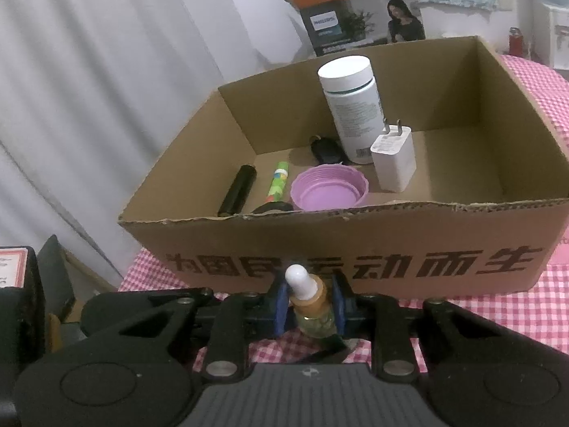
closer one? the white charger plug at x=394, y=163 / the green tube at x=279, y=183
white charger plug

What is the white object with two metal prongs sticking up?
It is a white charger plug.

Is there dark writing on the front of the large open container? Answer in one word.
Yes

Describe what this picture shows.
A black gripper holds a small bottle with a white top in front of an open cardboard box of assorted items on a pink checkered tablecloth.

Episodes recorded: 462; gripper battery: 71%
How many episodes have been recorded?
462 episodes

